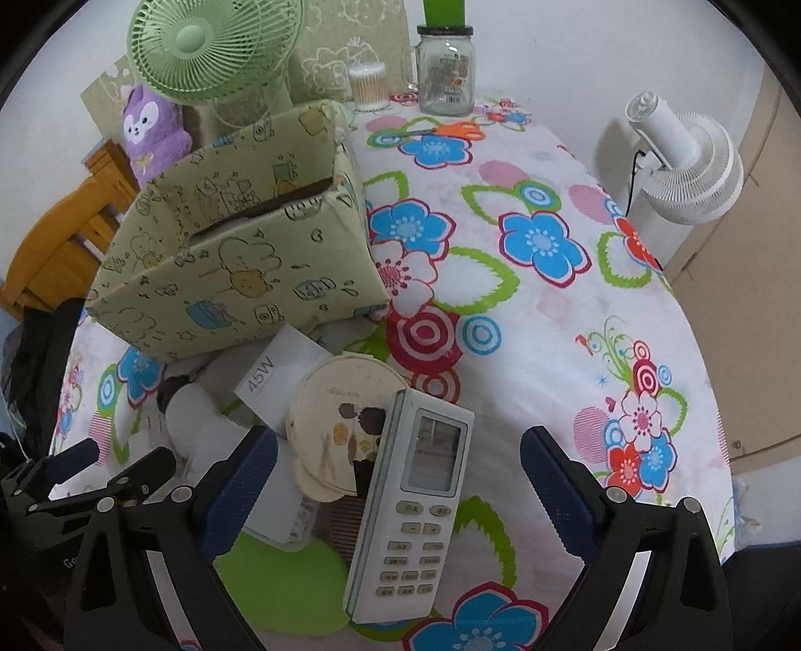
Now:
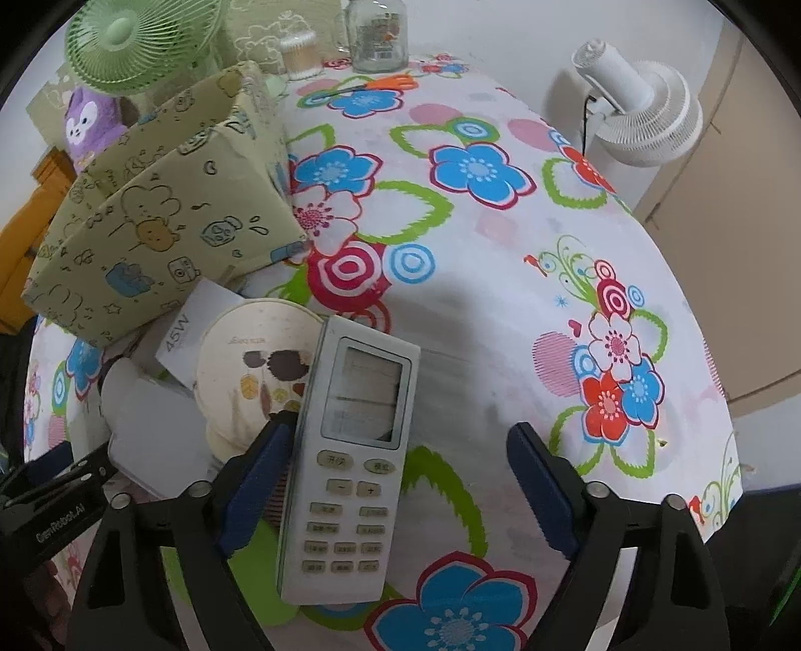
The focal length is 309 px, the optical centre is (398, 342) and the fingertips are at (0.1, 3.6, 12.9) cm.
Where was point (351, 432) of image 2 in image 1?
[422, 485]
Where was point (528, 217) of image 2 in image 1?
[582, 296]
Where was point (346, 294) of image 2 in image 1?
[423, 358]
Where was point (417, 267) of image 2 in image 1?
[486, 340]
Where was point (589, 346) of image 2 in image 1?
[620, 421]
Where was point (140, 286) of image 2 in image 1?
[220, 322]
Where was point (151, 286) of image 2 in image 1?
[232, 323]
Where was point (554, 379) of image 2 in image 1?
[587, 447]
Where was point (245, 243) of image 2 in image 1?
[333, 300]
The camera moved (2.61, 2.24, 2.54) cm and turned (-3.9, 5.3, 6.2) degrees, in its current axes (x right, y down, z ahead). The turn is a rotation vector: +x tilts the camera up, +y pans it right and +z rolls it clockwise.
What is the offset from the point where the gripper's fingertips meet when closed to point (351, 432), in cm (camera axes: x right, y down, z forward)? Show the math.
Match in image 1: (422, 485)
Lens distortion: too large to triangulate
Estimated depth ≈ 11.2 cm
Right of the camera ≈ -1.8 cm
Down from the camera ≈ 3.4 cm
From the fingertips = (right, down, depth) - fingertips = (-1.8, 3.4, 11.2) - (0.1, 3.6, 12.9) = (-1.9, -0.2, -1.7) cm
Between the fingers? yes
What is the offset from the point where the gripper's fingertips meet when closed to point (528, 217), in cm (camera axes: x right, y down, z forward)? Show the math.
Match in image 1: (582, 296)
Lens distortion: too large to triangulate
Estimated depth ≈ 18.2 cm
Right of the camera ≈ 8.7 cm
Down from the camera ≈ -8.4 cm
From the fingertips = (right, down, depth) - fingertips = (8.7, -8.4, 18.2) - (0.1, 3.6, 12.9) = (8.6, -12.0, 5.3) cm
Between the fingers? no
